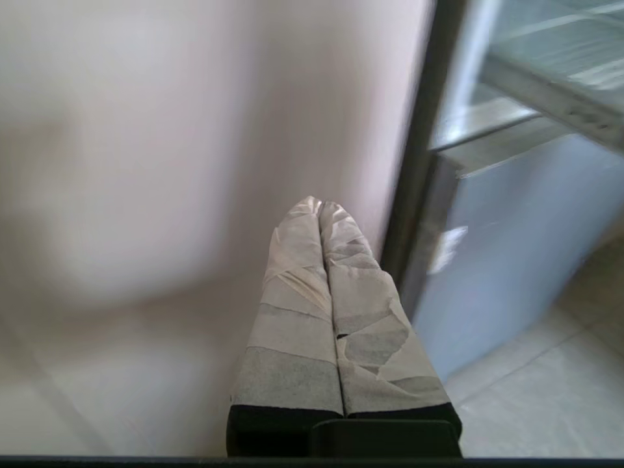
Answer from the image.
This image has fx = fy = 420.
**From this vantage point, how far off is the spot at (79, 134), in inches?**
roughly 13.3 inches

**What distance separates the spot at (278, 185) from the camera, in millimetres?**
roughly 504 millimetres

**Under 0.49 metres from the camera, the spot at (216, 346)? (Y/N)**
N

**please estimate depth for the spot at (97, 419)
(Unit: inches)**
roughly 23.8 inches

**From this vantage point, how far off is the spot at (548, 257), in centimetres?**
roughly 99.0 centimetres

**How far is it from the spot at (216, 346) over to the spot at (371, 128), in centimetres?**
roughly 39.5 centimetres

